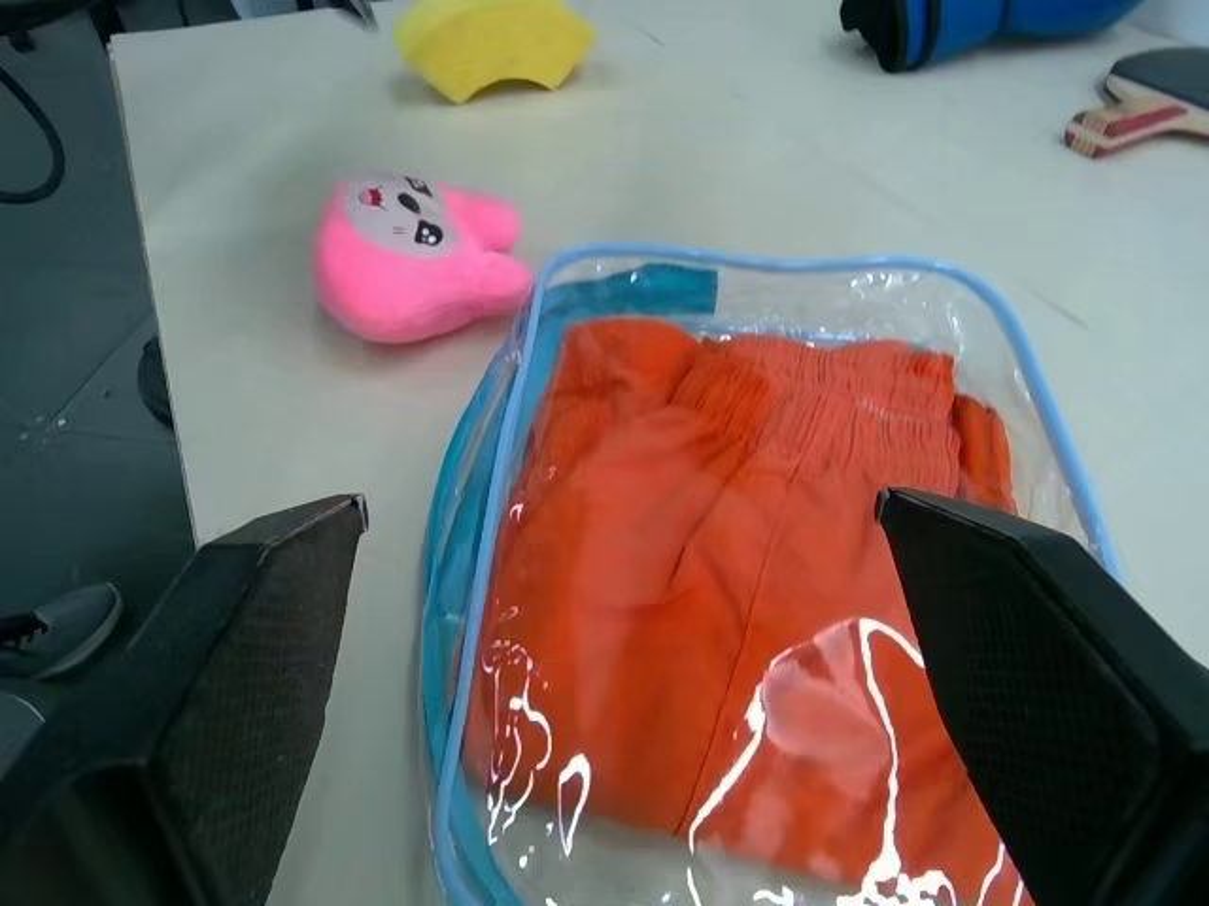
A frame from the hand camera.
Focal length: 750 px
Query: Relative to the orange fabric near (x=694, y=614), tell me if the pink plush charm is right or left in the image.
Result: Left
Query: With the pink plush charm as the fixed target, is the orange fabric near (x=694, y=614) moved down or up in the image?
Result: Up
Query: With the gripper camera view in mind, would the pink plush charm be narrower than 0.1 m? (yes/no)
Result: Yes
